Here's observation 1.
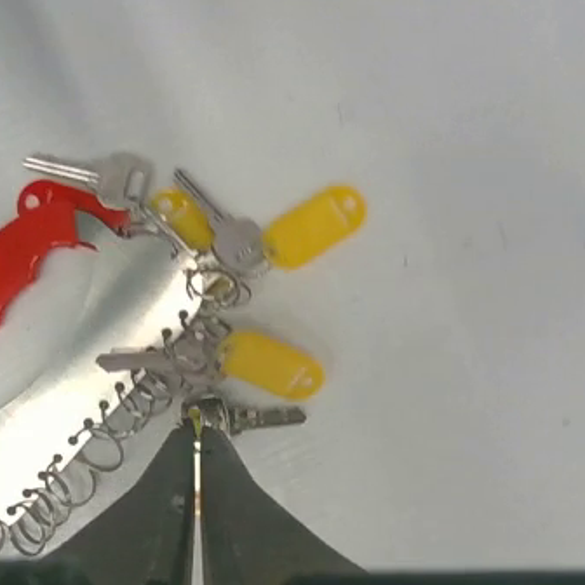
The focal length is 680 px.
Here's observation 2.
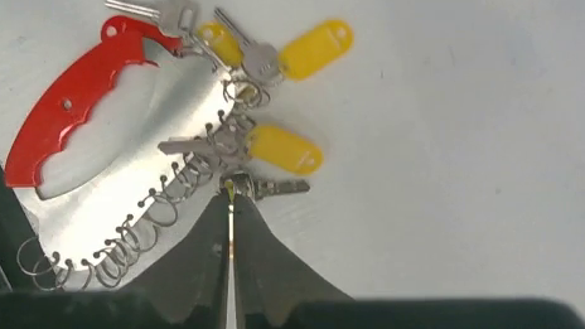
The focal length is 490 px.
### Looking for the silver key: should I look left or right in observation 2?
left

